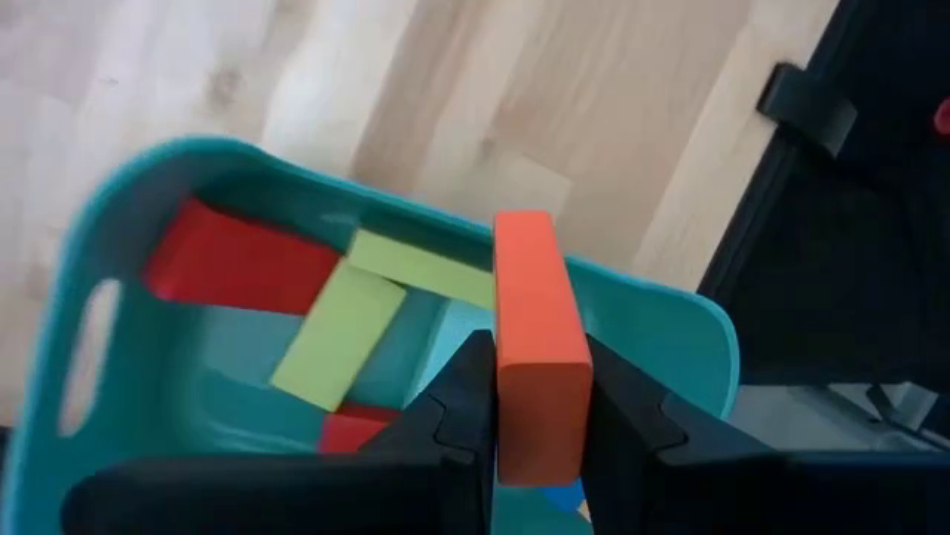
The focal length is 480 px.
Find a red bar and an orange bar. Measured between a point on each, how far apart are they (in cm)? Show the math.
Red bar: pixel (236, 260), depth ≈ 15.9 cm
Orange bar: pixel (535, 349), depth ≈ 7.6 cm
Gap across the image ≈ 9.0 cm
Depth gap = 15.9 − 7.6 = 8.3 cm
Total distance = √(gap across the image² + depth gap²) = √(9.0² + 8.3²) = 12.2 cm
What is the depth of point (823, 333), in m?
0.30
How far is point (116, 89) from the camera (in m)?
0.17
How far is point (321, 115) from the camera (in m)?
0.19
